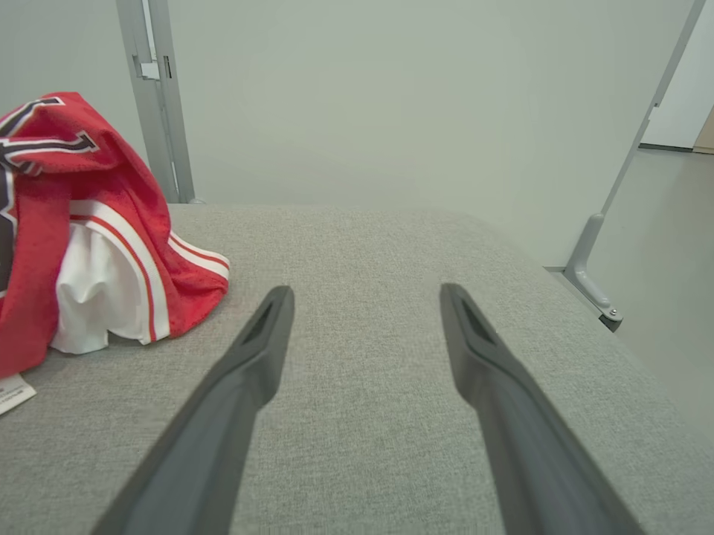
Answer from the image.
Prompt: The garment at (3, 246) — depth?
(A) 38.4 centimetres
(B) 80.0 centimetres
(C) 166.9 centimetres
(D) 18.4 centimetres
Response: D

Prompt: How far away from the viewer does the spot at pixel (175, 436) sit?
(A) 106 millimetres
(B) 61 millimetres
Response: B

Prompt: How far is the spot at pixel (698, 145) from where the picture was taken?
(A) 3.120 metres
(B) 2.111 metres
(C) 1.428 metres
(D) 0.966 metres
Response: A

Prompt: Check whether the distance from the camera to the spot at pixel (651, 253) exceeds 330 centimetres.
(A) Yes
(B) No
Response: B

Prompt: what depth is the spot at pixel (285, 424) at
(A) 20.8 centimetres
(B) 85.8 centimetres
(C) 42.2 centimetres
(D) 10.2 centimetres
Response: A

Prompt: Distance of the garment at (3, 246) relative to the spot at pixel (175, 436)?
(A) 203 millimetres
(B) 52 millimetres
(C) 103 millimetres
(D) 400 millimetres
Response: A

